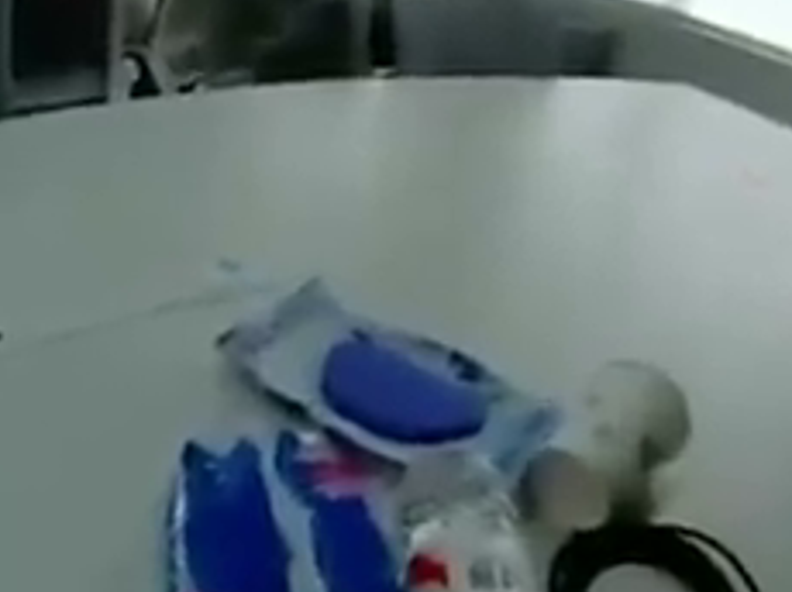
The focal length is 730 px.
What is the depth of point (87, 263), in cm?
55.8
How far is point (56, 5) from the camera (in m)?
1.595
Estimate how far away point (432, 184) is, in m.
0.771
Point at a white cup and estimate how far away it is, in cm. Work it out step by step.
Pixel: (628, 421)
Endpoints: (557, 525), (665, 373)
Size in the image = √((665 - 557)² + (525 - 373)²) = 186 px
Real size ≈ 10.1 cm
Distance = focal length · real size / size in the image = 730 · 10.1 / 186 = 39.6 cm
